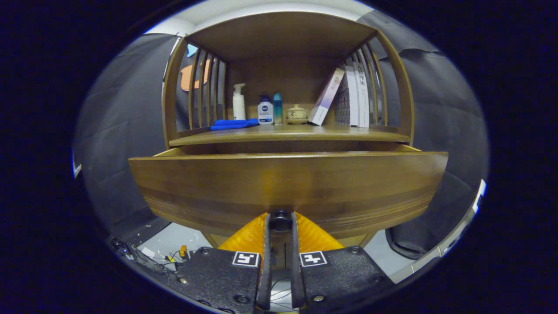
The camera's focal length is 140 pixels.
the folded blue cloth @ <234, 124> camera distance (cm): 42.5
range to the white pump bottle @ <238, 102> (cm): 46.2
the small lidded pot @ <296, 113> depth estimate (cm): 46.8
lens-to-spot at <253, 176> distance (cm): 12.2
